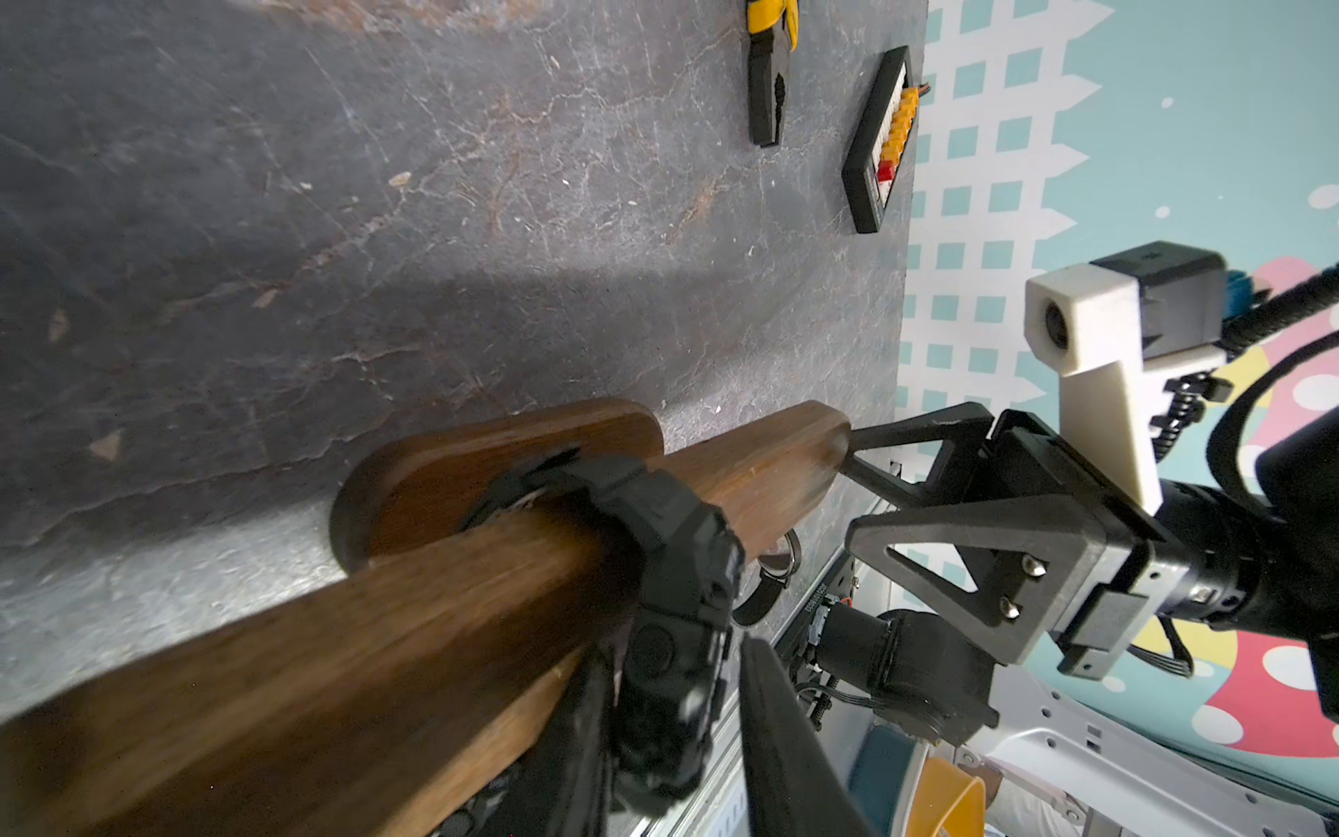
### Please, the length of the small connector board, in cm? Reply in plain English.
Approximately 15cm.

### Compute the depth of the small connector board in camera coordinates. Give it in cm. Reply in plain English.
39cm from the camera.

